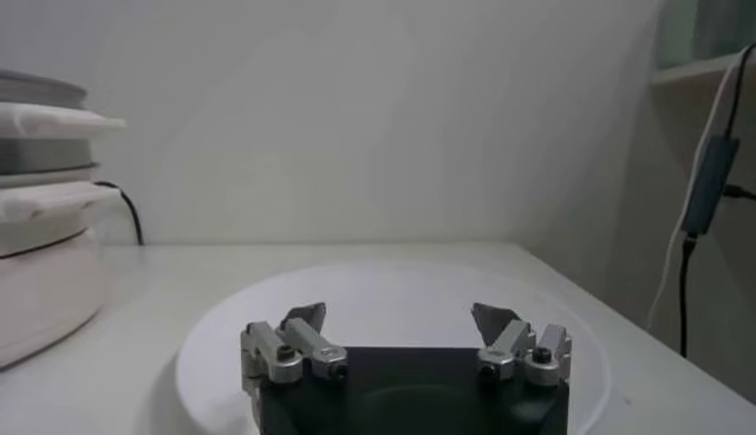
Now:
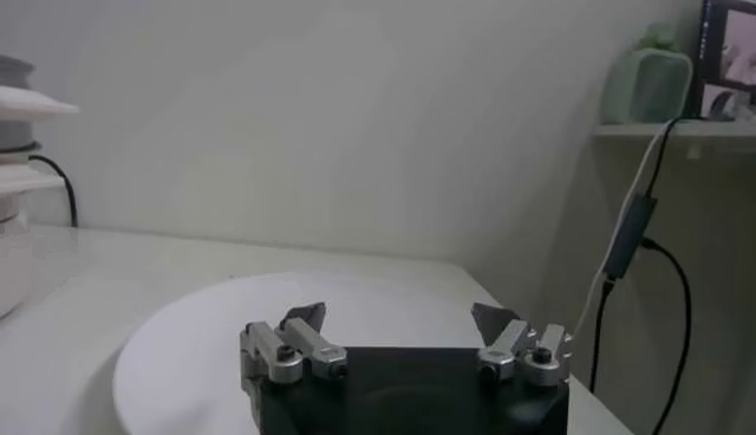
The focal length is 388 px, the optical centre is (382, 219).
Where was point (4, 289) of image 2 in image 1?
[82, 298]
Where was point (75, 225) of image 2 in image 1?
[140, 243]
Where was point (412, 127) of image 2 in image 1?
[449, 104]
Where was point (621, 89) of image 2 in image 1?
[679, 26]
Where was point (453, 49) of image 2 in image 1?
[481, 16]
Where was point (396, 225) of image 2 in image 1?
[444, 208]
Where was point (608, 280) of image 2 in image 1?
[689, 238]
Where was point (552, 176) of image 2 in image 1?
[608, 136]
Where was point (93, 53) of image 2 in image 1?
[139, 80]
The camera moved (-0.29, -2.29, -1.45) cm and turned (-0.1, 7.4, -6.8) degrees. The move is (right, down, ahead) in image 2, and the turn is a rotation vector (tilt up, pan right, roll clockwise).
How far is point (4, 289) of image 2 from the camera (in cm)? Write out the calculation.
Same point in image 1: (82, 298)
Lens distortion: small
Without the rotation = (82, 298) rotated by (0.1, -7.4, 6.8) degrees = (-16, 263)
Shift in y = 263 - 289 = -26 px
Pixels from centre = 263 - 219 = 44 px
Depth = (focal length * move down - pixels from centre * move ahead) / shift = (388 * (-2.29) - 44 * (-1.45)) / (-26) = (-888.52 - (-63.8)) / (-26) = -824.72 / (-26) = 31.7 cm
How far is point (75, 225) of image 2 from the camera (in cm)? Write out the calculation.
Same point in image 1: (140, 243)
Lens distortion: small
Without the rotation = (140, 243) rotated by (0.1, -7.4, 6.8) degrees = (63, 210)
Shift in y = 210 - 225 = -15 px
Pixels from centre = 210 - 219 = -9 px
Depth = (focal length * move down - pixels from centre * move ahead) / shift = (388 * (-2.29) - (-9) * (-1.45)) / (-15) = (-888.52 - 13.05) / (-15) = -901.57 / (-15) = 60.1 cm
